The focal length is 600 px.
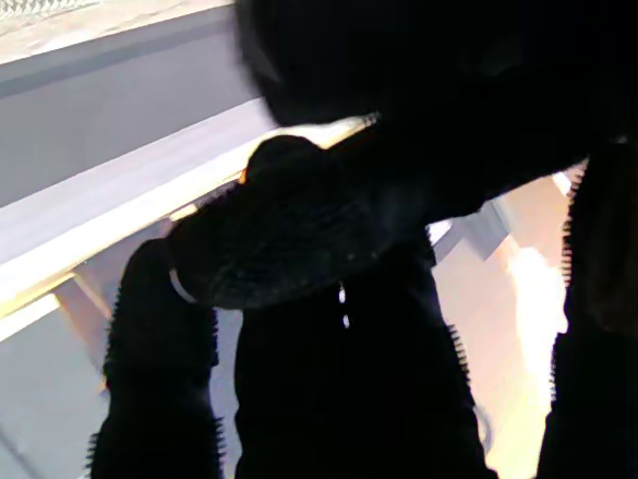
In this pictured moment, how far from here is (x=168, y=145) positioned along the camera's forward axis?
46.8 centimetres

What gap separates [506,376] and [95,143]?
1.352 ft

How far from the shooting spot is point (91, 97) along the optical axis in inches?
17.78

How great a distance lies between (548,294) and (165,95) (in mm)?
452

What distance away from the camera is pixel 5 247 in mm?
386

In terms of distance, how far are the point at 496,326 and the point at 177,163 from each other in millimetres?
341

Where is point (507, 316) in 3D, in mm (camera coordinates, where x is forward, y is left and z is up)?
(603, -199, -82)

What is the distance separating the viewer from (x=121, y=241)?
1.385ft

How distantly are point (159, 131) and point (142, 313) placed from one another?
0.360 meters

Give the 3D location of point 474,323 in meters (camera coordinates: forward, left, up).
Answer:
(0.572, -0.155, -0.083)

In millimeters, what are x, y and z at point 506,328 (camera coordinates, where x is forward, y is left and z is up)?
(595, -195, -93)

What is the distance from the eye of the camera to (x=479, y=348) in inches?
22.09

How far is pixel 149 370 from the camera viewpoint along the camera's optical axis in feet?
0.412

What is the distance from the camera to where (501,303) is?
604 mm

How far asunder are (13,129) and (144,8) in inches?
5.01

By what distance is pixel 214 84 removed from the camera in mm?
511

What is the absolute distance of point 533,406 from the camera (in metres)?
0.573
